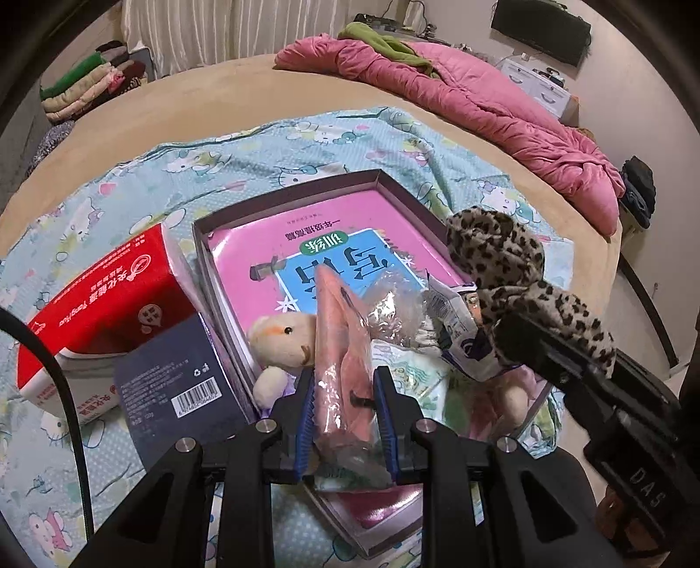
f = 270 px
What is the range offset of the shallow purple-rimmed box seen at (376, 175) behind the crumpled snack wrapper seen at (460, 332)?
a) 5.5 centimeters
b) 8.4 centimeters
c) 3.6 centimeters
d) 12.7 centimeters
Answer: d) 12.7 centimeters
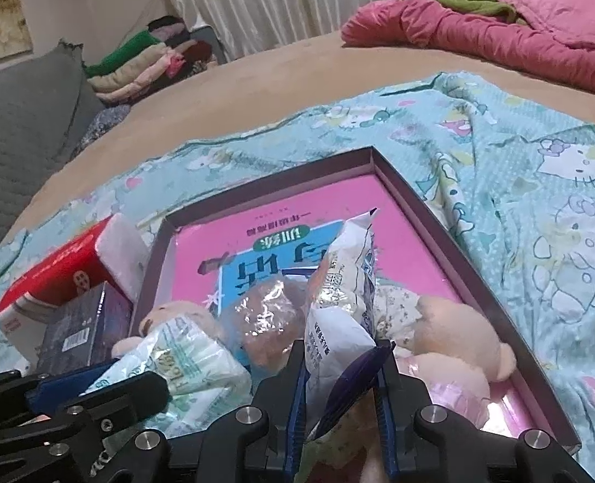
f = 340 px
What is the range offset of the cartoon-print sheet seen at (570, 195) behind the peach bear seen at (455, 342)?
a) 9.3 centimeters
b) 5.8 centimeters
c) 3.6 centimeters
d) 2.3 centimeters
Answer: a) 9.3 centimeters
